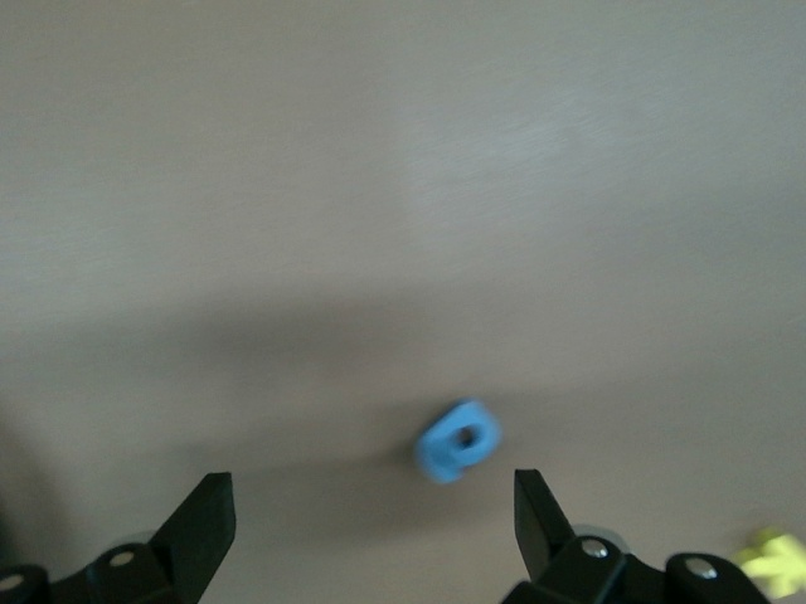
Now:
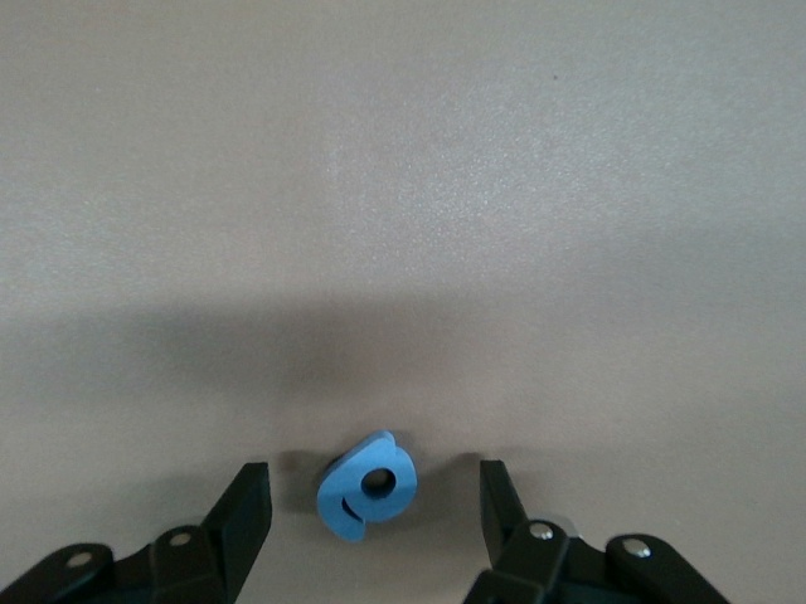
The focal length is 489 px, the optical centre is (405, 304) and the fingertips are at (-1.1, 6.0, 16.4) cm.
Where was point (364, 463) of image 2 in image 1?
[453, 423]
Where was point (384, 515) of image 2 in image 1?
[477, 458]
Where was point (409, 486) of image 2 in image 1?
[497, 434]
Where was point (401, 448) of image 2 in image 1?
[486, 407]
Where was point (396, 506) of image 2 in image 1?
[486, 450]
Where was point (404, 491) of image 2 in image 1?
[493, 438]
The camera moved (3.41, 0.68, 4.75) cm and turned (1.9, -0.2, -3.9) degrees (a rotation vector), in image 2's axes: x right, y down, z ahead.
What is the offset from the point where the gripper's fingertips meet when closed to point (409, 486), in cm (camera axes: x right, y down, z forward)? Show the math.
Match in image 1: (497, 434)
Lens distortion: small
With the camera's turn undone = (497, 434) rotated by (-1.9, 0.2, 3.9) degrees = (490, 458)
Disparity in x = 490 - 409 = 81 px
Pixels from centre = 490 - 405 = 85 px
Depth = (focal length * move right - pixels from centre * move ahead) / disparity = (489 * 3.41 - 85 * 4.75) / 81 = (1667.49 - 403.75) / 81 = 1263.74 / 81 = 15.6 cm
Right of the camera = (x - centre x) * depth / focal length = (409 - 405) * 15.6 / 489 = 0.1 cm
Down from the camera = (y - centre y) * depth / focal length = (486 - 304) * 15.6 / 489 = 5.8 cm
Offset = (right, down, depth) - fingertips = (0.1, 5.8, 15.6) - (-1.1, 6.0, 16.4) = (1.2, -0.2, -0.8) cm
Would the fingertips close on that exact spot? yes
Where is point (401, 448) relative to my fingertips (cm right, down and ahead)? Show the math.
Match in image 1: (486, 407)
Lens distortion: small
With the camera's turn undone = (486, 407) rotated by (-1.9, 0.2, 3.9) degrees = (481, 430)
Disparity in x = 481 - 401 = 80 px
Pixels from centre = 481 - 405 = 76 px
Depth = (focal length * move right - pixels from centre * move ahead) / disparity = (489 * 3.41 - 76 * 4.75) / 80 = (1667.49 - 361) / 80 = 1306.49 / 80 = 16.3 cm
Right of the camera = (x - centre x) * depth / focal length = (401 - 405) * 16.3 / 489 = -0.1 cm
Down from the camera = (y - centre y) * depth / focal length = (448 - 304) * 16.3 / 489 = 4.8 cm
Offset = (right, down, depth) - fingertips = (-0.1, 4.8, 16.3) - (-1.1, 6.0, 16.4) = (1.0, -1.2, -0.1) cm
Would the fingertips close on that exact spot? maybe
